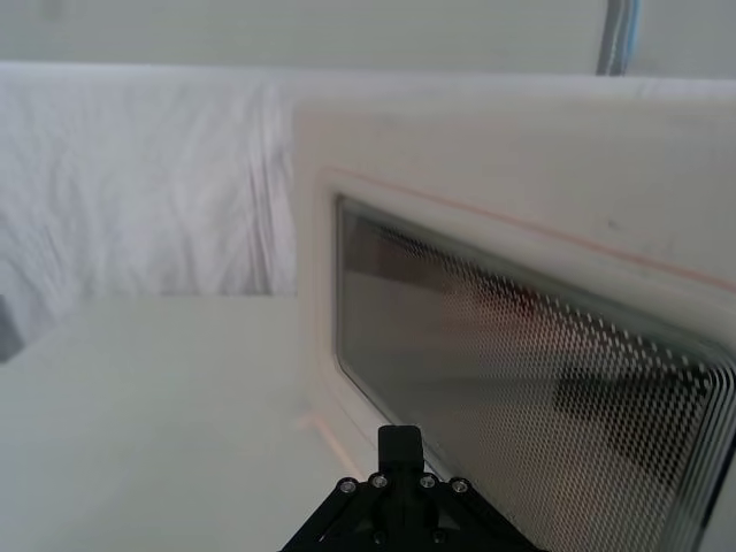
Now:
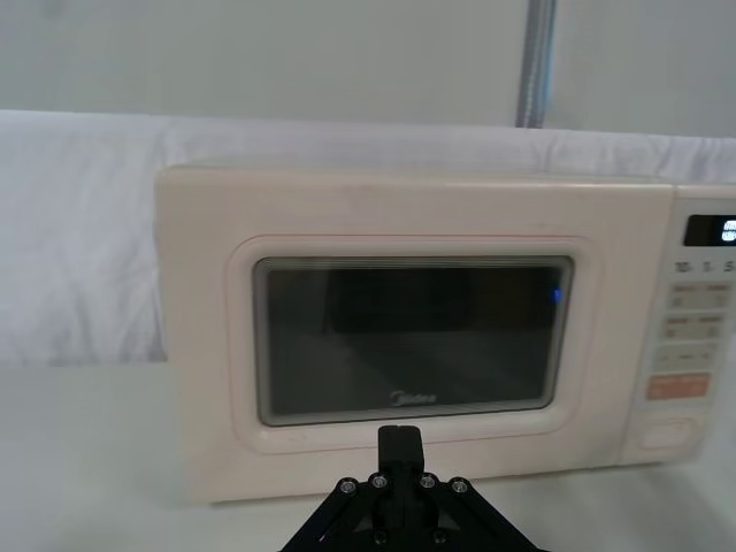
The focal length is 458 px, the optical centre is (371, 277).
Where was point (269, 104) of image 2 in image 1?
[350, 57]
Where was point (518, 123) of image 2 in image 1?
[598, 72]
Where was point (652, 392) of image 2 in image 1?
out of view
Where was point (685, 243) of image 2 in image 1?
out of view
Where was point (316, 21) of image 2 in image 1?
out of view
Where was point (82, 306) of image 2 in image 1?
[188, 245]
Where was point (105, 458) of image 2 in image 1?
[227, 366]
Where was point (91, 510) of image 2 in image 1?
[225, 402]
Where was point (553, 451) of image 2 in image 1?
hidden
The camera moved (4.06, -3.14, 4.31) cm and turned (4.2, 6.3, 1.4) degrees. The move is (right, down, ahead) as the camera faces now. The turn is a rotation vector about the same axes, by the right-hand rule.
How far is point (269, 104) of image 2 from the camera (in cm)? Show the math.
In image 1: (350, 57)
Lens distortion: small
With the camera's turn undone = (350, 57) rotated by (-4.2, -6.3, -1.4) degrees = (296, 96)
Disparity in x = 296 - 269 = 27 px
Pixels from centre = 296 - 371 = -75 px
Depth = (focal length * move right - pixels from centre * move ahead) / disparity = (458 * 4.06 - (-75) * 4.31) / 27 = (1859.48 - (-323.25)) / 27 = 2182.73 / 27 = 80.8 cm
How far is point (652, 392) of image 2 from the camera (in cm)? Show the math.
In image 1: out of view, so can't triangulate
Depth by eye ≈ 36.8 cm
